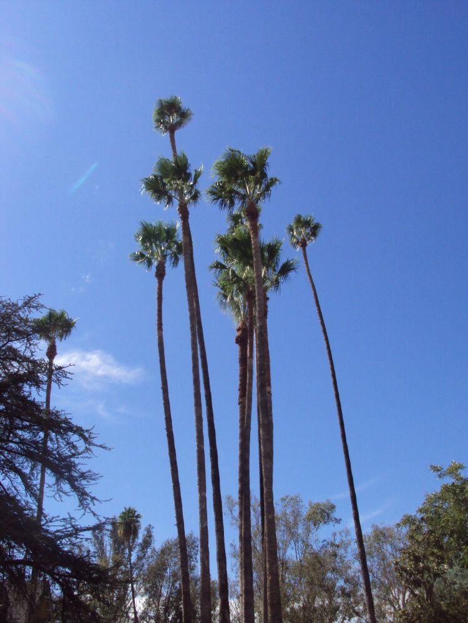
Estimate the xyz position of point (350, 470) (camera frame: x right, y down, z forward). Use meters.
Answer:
(4.91, 6.71, 23.86)

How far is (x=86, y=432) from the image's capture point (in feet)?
40.1

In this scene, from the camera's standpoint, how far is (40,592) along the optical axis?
12242mm

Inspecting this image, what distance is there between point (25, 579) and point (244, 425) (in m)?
11.3

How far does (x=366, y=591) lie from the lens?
2120cm

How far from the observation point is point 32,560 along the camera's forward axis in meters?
10.3

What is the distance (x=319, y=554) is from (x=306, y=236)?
63.2 ft

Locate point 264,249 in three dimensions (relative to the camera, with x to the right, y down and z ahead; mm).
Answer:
(1277, -2620, 23844)

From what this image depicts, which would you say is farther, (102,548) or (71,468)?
(102,548)

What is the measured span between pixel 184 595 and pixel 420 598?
38.0 feet

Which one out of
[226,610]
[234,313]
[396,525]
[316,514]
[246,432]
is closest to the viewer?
[226,610]

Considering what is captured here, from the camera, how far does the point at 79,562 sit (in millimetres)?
10680

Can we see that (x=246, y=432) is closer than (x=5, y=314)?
No

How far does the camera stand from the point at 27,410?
11711 mm

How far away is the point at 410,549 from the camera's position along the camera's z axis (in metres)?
24.9

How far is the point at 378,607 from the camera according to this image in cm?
3719

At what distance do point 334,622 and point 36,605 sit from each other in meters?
28.2

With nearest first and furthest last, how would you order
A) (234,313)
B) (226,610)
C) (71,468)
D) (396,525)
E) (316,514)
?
(71,468)
(226,610)
(234,313)
(396,525)
(316,514)

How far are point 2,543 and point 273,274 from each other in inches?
631

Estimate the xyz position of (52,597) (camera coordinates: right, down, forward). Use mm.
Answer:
(-3549, 5582, 11023)

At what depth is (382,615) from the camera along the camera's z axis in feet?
121

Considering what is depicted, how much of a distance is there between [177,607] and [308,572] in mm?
9831
